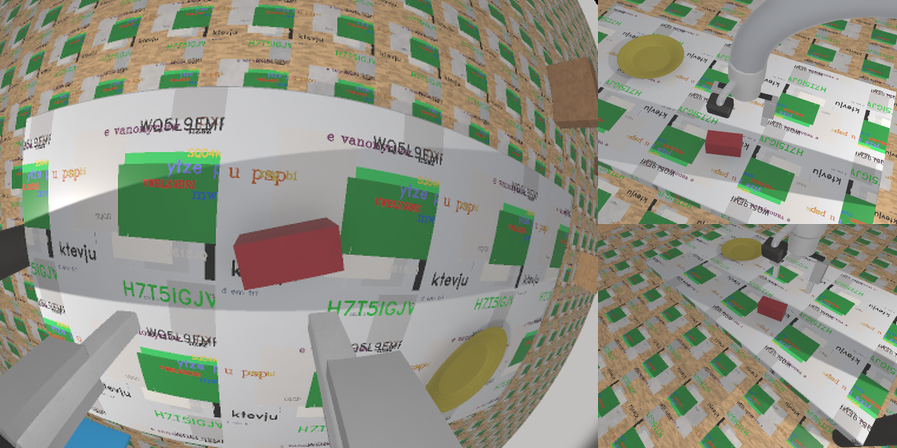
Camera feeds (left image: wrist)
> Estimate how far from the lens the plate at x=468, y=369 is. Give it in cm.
About 31.4 centimeters from the camera.
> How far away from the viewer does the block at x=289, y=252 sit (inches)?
Approximately 7.7 inches.
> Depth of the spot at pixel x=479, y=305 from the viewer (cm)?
I'd estimate 29.1 centimeters.
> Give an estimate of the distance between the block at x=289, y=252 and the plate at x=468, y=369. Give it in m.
The distance is about 0.402 meters.
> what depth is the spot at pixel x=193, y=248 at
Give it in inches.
9.0 inches.
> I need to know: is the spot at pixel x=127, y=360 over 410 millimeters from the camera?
nope
